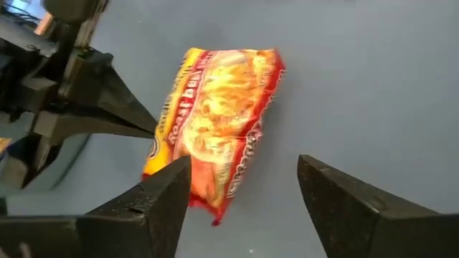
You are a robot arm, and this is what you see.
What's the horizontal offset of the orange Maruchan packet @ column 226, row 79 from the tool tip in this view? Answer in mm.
left 11 millimetres
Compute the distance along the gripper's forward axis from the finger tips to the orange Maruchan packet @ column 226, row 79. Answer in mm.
69 millimetres
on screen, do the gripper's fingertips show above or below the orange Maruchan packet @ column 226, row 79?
below
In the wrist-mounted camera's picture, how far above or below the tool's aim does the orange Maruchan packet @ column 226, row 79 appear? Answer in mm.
up 29 millimetres
